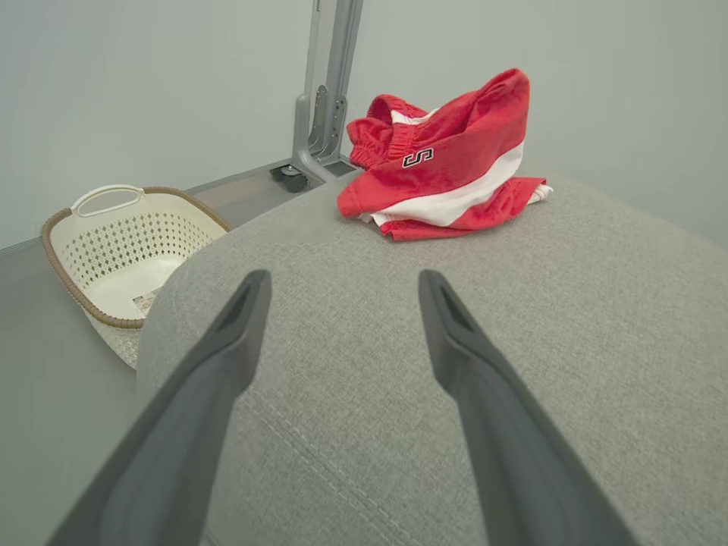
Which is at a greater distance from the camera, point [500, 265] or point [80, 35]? point [80, 35]
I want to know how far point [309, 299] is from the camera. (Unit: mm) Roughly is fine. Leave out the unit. 251
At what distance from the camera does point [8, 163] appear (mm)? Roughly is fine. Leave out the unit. 496
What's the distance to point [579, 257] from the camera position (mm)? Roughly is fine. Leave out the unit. 327
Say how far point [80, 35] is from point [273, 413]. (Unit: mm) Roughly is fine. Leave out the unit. 631
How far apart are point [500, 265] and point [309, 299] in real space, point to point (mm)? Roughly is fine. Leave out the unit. 154
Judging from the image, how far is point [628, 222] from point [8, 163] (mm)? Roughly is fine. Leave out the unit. 830
